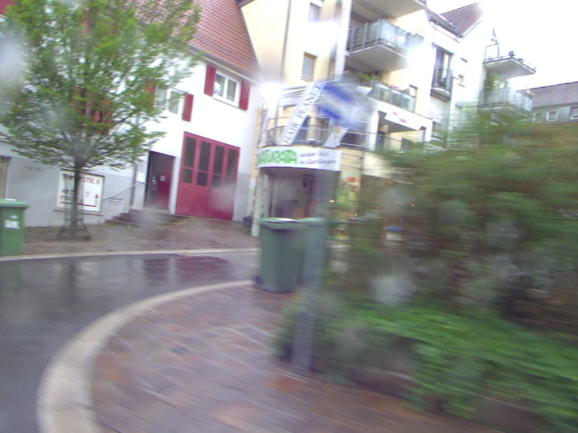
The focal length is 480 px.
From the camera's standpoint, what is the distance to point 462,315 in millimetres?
4427

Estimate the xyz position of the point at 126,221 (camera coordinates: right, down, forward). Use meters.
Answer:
(-6.08, 0.20, 17.65)

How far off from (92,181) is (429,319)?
1558 centimetres

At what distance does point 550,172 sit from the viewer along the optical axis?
375 centimetres

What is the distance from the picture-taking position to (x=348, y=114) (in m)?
4.43

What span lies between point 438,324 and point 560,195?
4.40 feet

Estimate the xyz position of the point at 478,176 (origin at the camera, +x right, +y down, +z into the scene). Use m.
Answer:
(1.63, -0.33, 4.28)

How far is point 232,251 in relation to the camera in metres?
12.6

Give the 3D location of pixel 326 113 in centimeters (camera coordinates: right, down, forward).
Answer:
(31, -84, 411)

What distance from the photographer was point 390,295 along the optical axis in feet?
15.4

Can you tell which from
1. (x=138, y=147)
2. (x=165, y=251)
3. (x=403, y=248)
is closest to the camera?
(x=403, y=248)

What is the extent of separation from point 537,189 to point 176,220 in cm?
1560

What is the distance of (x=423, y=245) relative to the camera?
4.67m

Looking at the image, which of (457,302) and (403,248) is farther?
(403,248)

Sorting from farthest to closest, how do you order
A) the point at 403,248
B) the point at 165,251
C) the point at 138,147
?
the point at 138,147, the point at 165,251, the point at 403,248

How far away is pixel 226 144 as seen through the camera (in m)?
22.6

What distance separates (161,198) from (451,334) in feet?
59.4

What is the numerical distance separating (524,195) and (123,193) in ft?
53.7

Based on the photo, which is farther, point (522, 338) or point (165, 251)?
point (165, 251)

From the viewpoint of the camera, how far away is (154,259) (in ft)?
33.6

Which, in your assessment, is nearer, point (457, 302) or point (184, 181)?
point (457, 302)

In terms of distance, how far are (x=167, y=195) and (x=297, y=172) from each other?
567 cm

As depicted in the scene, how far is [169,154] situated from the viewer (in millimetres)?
19979
